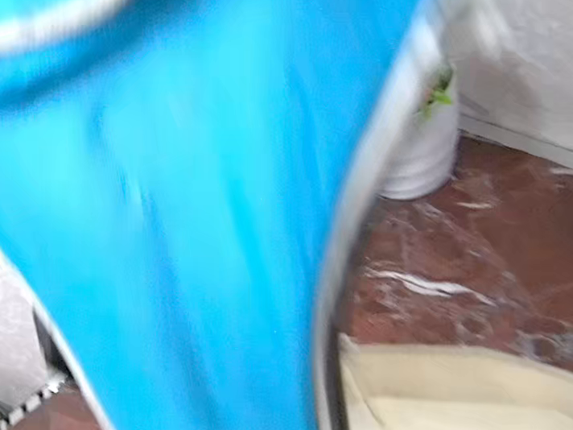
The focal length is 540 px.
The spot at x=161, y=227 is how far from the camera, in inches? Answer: 5.5
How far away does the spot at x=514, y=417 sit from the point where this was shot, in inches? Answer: 9.4
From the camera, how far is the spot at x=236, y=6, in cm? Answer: 11.6
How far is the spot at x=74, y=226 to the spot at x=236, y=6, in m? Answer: 0.070
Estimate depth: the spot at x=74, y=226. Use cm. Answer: 14.4
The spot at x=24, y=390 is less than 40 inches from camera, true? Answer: yes
